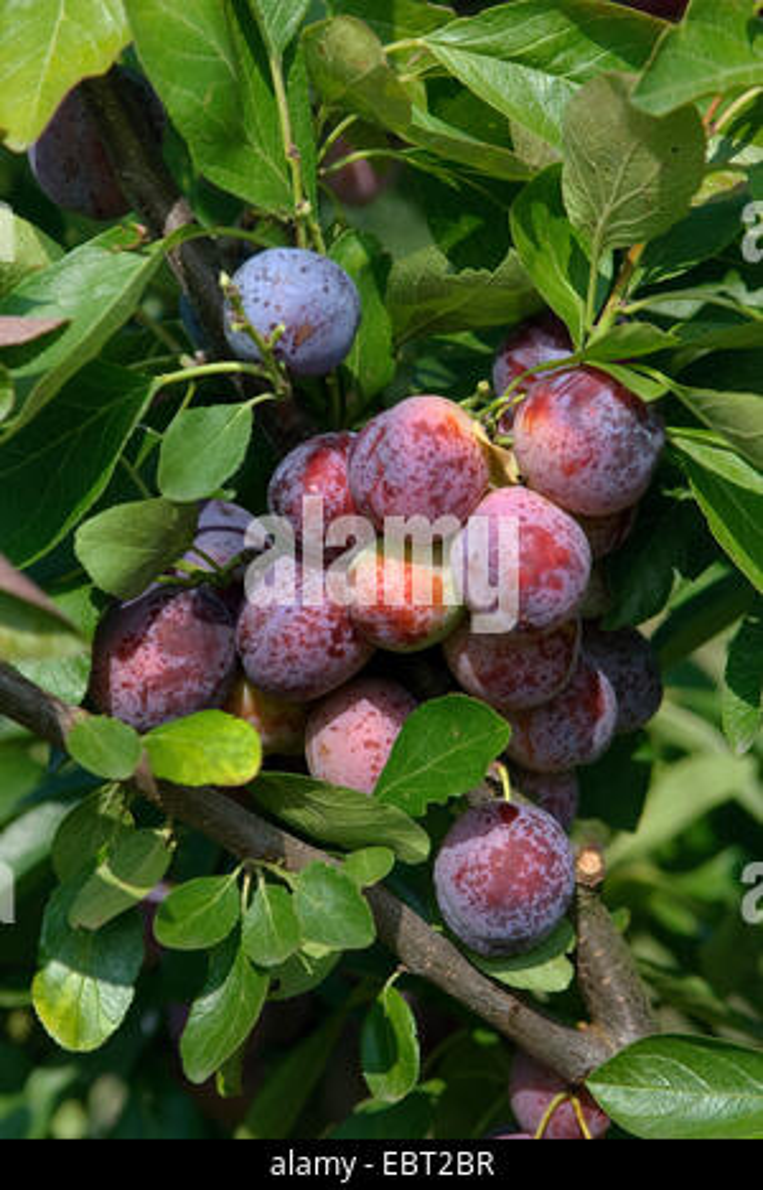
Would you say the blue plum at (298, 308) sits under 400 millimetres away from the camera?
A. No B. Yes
A. No
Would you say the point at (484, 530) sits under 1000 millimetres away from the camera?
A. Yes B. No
A. Yes
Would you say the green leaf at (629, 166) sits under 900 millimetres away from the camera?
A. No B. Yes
B. Yes
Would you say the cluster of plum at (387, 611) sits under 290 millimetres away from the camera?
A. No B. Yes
A. No
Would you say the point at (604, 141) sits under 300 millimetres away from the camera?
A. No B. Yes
A. No
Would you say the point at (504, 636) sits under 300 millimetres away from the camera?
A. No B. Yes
A. No
